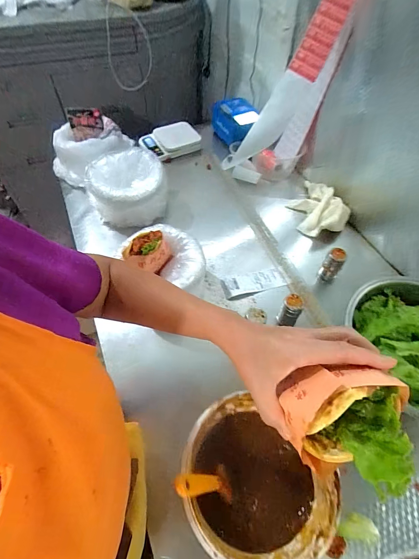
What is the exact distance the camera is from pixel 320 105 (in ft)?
2.624

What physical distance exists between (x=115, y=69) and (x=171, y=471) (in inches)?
49.35

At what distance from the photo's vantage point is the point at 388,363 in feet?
0.861

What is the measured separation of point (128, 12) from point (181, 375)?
1.168 meters

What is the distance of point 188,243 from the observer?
25.73 inches

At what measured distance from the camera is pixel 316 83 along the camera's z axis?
2.480 feet

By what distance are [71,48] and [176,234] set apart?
889 millimetres

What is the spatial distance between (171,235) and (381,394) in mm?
505

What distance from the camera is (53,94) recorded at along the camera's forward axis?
1.101m

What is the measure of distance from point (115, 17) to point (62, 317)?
3.985 feet

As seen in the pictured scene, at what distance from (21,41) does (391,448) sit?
146.3 cm

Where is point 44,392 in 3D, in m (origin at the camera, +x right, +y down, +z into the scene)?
(-0.122, 0.084, 0.223)

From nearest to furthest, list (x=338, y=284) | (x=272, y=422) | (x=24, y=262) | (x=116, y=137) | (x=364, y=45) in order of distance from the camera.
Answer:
(x=24, y=262), (x=272, y=422), (x=364, y=45), (x=338, y=284), (x=116, y=137)

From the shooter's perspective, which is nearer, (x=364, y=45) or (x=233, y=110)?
(x=364, y=45)

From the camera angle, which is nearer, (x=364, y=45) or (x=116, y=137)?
(x=364, y=45)

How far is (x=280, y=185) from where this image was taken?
36.70 inches

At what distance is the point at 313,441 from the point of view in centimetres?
26.1

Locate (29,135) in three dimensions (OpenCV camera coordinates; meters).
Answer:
(-0.701, -0.562, 1.168)

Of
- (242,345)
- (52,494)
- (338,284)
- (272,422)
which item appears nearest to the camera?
(52,494)

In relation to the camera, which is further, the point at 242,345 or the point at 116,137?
the point at 116,137

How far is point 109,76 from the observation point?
1.088 metres

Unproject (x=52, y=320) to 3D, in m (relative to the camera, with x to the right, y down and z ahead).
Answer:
(-0.148, 0.038, 0.282)

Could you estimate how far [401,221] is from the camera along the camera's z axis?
71.7cm
